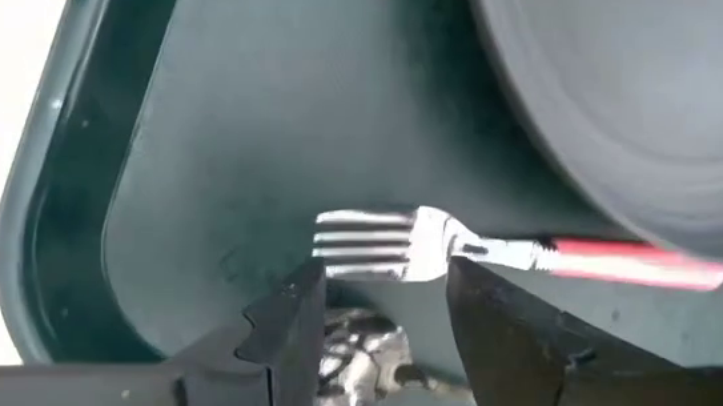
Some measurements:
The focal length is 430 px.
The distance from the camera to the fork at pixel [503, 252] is 17 centimetres.
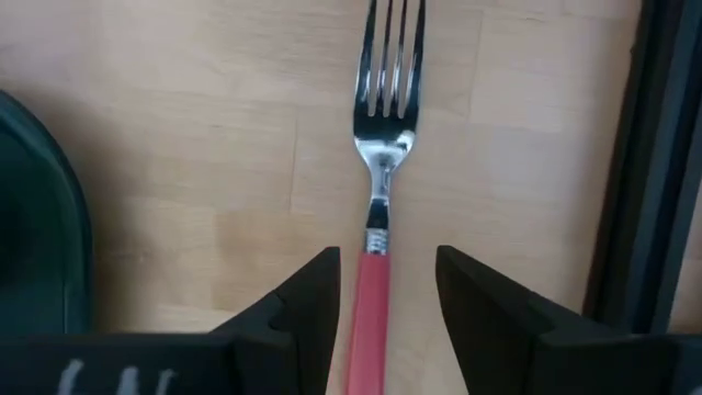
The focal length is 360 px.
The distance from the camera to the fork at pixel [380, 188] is 14 centimetres.
